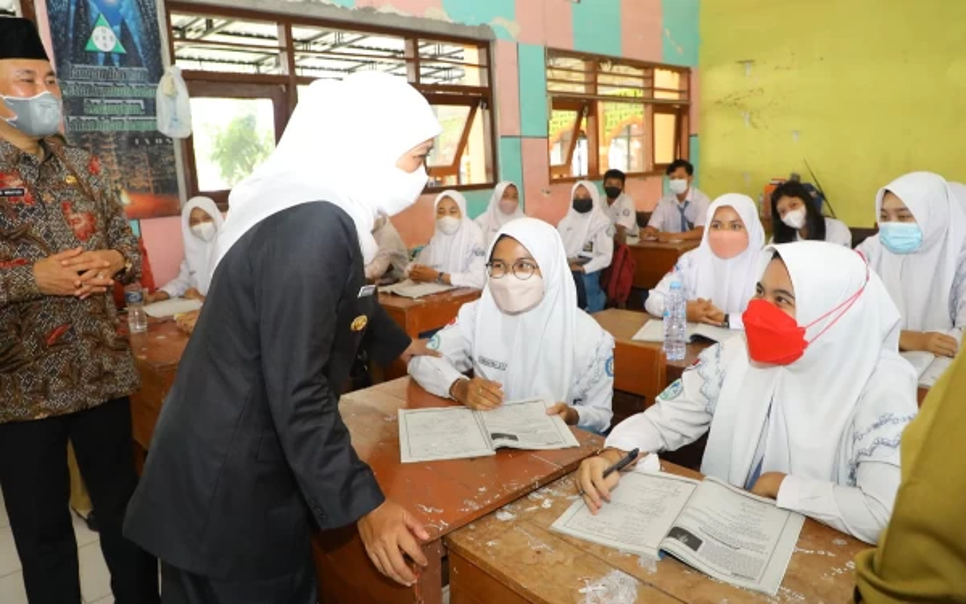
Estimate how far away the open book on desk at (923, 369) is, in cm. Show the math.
Edges: (906, 359), (952, 359)
True span ≈ 14.1 cm
Apparent span = 952 - 906 = 46 px
Focal length ≈ 630 px
Distance from the camera = focal length · true span / apparent span = 630 · 14.1 / 46 = 193.1 cm
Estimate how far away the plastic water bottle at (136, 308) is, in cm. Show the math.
Edges: (133, 283), (138, 333)
True span ≈ 22.6 cm
Apparent span = √((138 - 133)² + (333 - 283)²) = 50 px
Distance from the camera = focal length · true span / apparent span = 630 · 22.6 / 50 = 284.8 cm
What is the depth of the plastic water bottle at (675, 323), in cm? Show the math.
Edges: (674, 275), (676, 361)
True span ≈ 33.7 cm
Apparent span = √((676 - 674)² + (361 - 275)²) = 86 px
Distance from the camera = focal length · true span / apparent span = 630 · 33.7 / 86 = 246.9 cm
